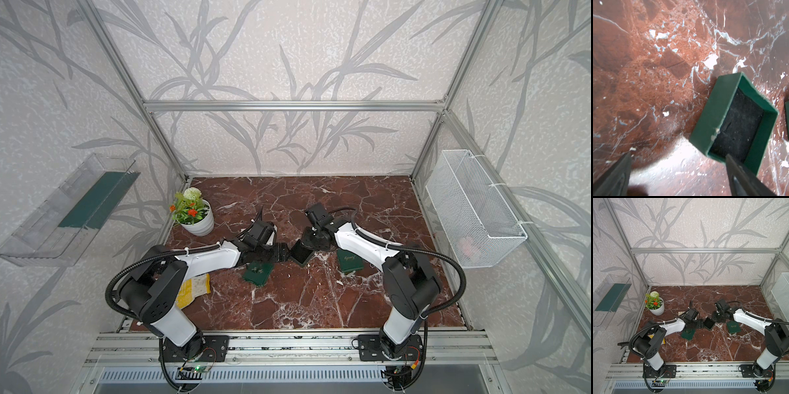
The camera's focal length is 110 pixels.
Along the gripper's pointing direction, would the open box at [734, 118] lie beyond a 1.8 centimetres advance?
Yes
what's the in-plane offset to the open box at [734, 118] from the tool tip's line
6.2 centimetres right; 1.1 centimetres up
